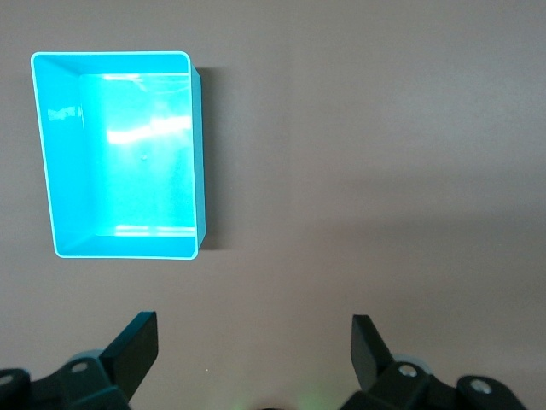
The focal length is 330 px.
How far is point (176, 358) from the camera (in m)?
0.688
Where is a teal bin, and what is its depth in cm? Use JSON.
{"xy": [120, 121], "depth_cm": 59.9}
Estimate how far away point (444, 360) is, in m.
0.672
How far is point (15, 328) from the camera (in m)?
0.680
